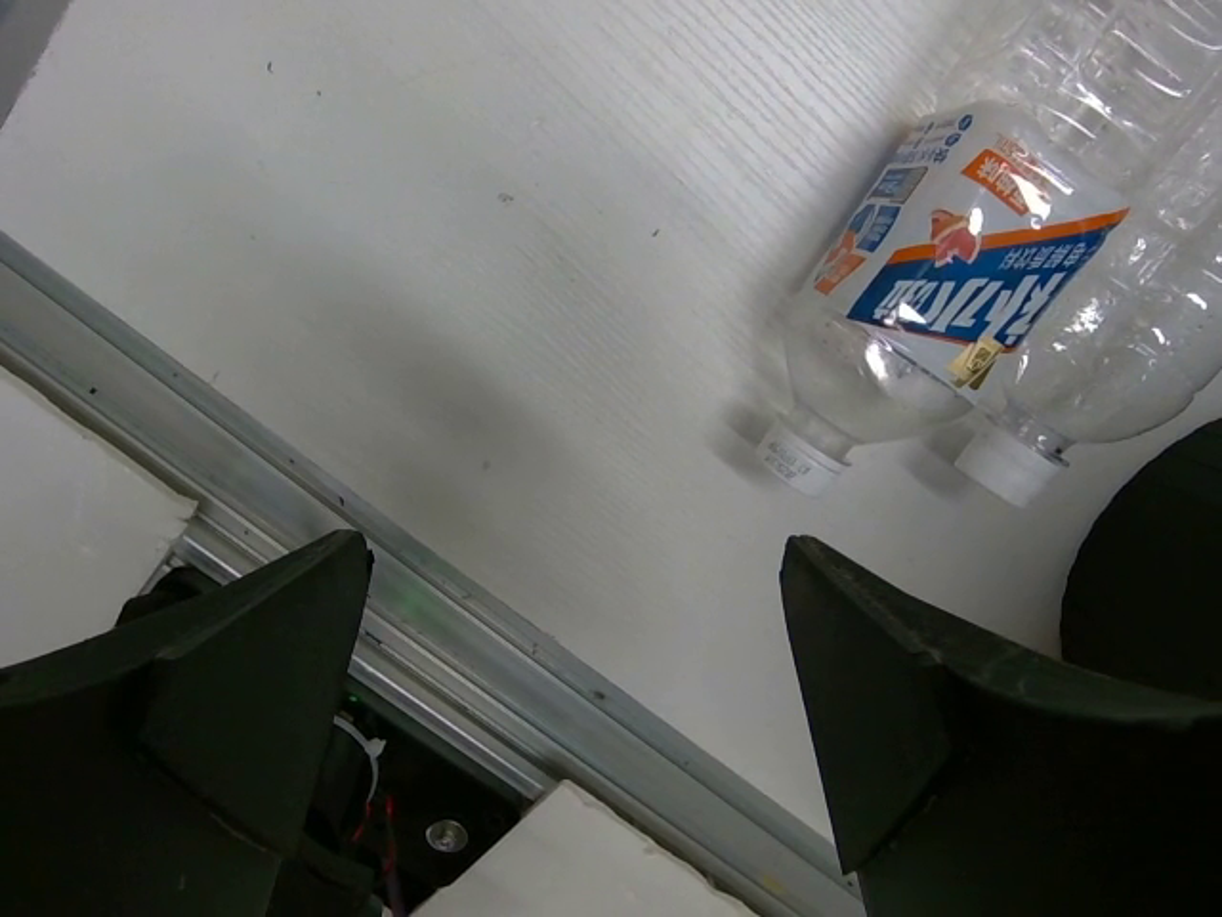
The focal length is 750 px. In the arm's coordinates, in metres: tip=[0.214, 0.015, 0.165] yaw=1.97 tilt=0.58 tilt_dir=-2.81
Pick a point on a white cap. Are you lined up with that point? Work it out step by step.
White cap: at (808, 469)
Spot straight below the gripper: (570, 388)
Error right in the picture: about 0.083 m
Error up in the picture: about -0.020 m
Picture right, in the arm's axes = (cos(yaw), sin(yaw)) = (cos(1.97), sin(1.97)) = (-0.389, 0.921)
Picture up, in the arm's axes = (-sin(yaw), cos(yaw)) = (-0.921, -0.389)
Move = error right * picture right + error up * picture up = 0.083 * (-0.389, 0.921) + (-0.020) * (-0.921, -0.389) = (-0.014, 0.084) m
New position = tip + move = (0.214, 0.015) + (-0.014, 0.084) = (0.200, 0.099) m
Distance to move = sqrt((-0.014)^2 + 0.084^2) = 0.085 m
Lined up (within 0.02 m)? 0.085 >= 0.02, so no
